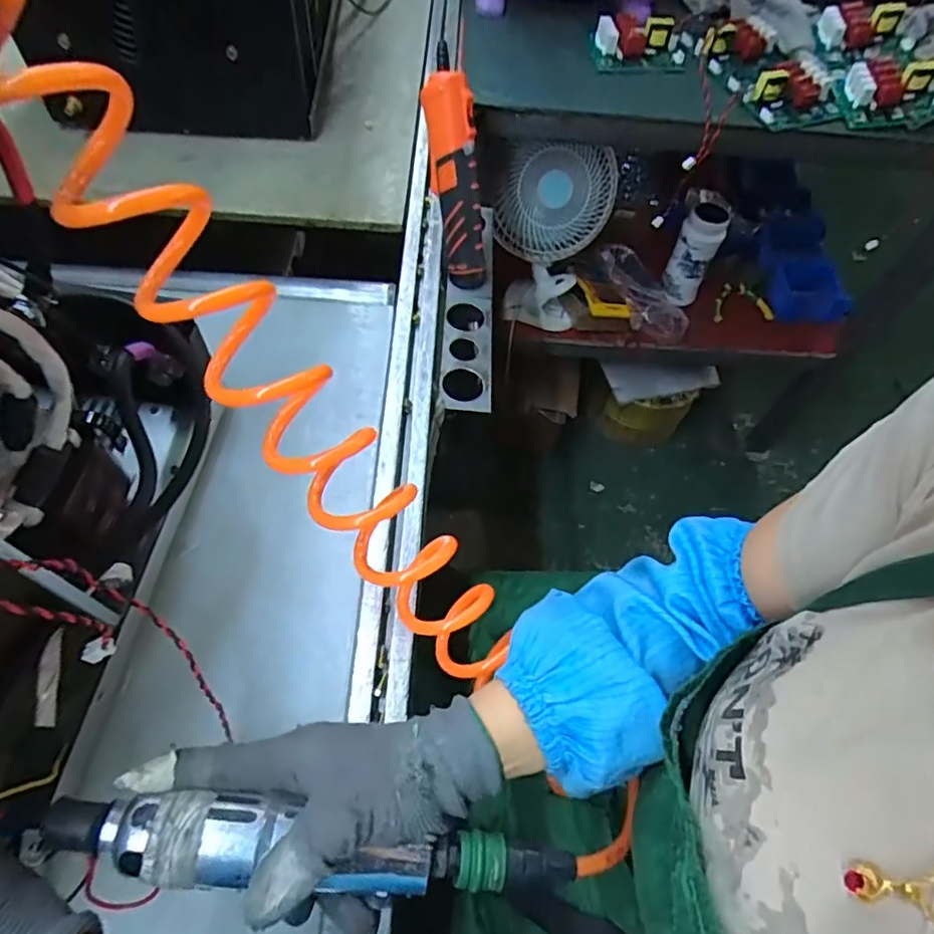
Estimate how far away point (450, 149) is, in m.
0.575
